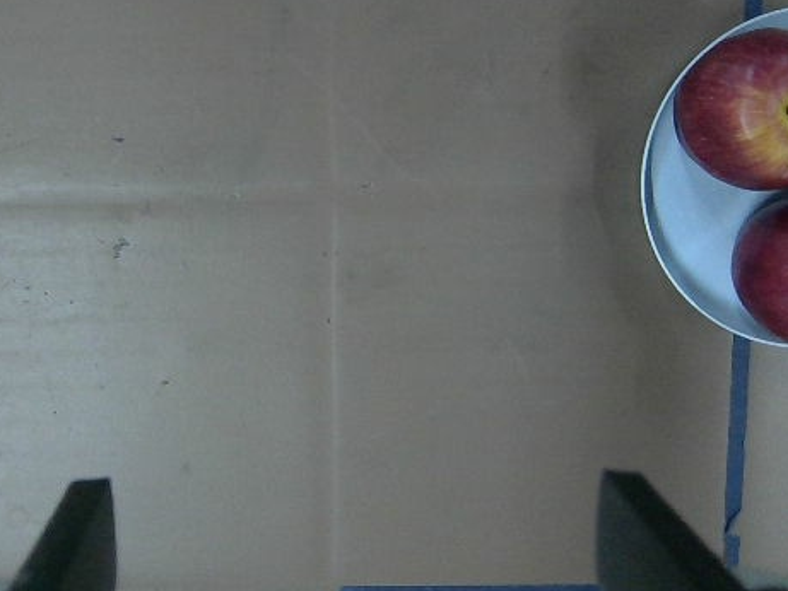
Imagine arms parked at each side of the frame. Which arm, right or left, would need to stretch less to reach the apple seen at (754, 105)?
Right
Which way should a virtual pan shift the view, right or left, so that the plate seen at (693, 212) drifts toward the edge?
Left
